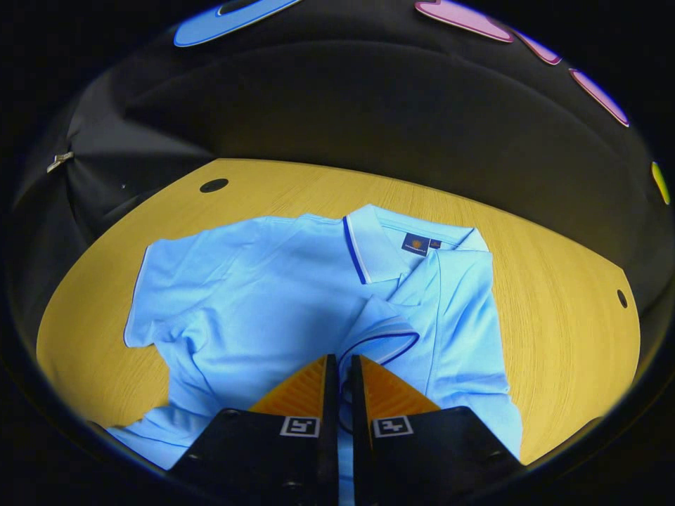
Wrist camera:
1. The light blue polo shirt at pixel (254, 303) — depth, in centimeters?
17.7
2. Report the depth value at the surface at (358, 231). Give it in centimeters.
23.7
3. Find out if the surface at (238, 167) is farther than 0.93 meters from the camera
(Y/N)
N.
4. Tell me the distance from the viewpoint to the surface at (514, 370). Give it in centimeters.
12.2
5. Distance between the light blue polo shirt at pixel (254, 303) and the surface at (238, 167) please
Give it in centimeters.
34.7
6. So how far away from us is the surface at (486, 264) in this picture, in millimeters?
205
